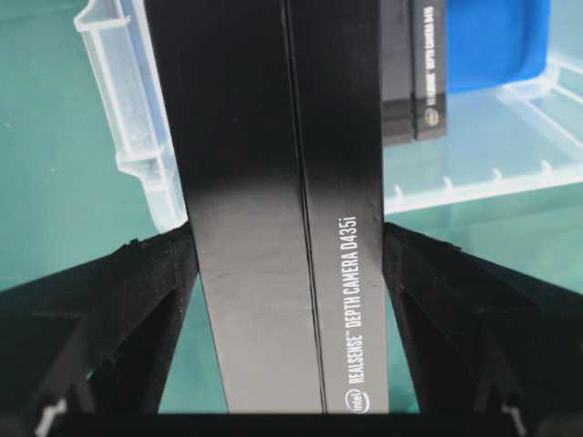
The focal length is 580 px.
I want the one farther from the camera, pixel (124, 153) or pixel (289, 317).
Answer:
Pixel (124, 153)
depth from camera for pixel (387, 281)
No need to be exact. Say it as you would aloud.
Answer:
One hundred fifty-five millimetres
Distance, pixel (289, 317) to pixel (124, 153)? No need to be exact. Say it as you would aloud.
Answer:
One hundred eighty-four millimetres
